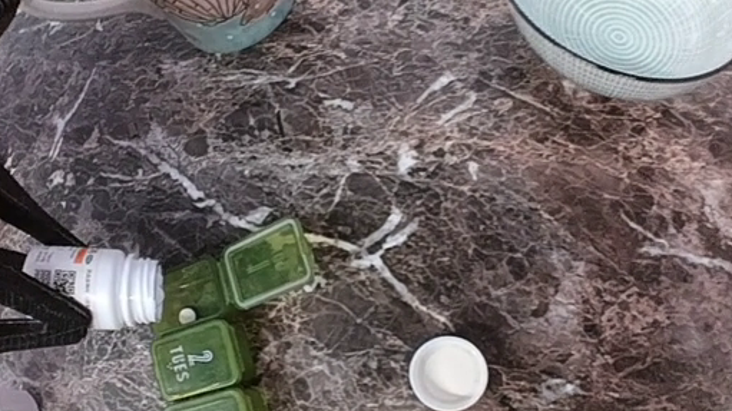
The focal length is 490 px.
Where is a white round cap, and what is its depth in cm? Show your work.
Location: (449, 370)
Edges: (410, 373), (487, 373)
Size in the image = 487 - 410 = 77 px
Actual size ≈ 3.0 cm
Depth = focal length × actual size / size in the image = 490 × 3.0 / 77 = 19.1 cm
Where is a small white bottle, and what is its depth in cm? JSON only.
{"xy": [118, 284], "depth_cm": 16.9}
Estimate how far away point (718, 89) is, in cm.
19.6
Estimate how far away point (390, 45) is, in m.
0.24
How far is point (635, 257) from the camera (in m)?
0.19
